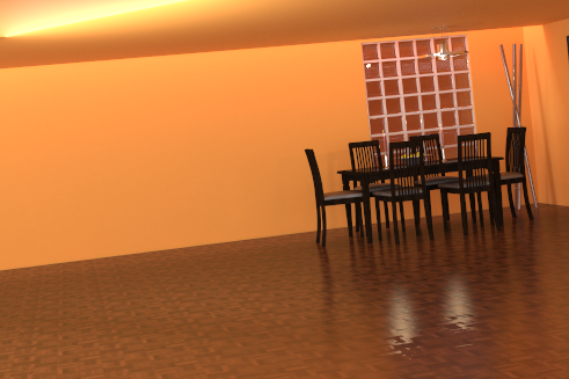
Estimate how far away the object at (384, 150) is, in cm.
856.0
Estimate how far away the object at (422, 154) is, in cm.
870.4
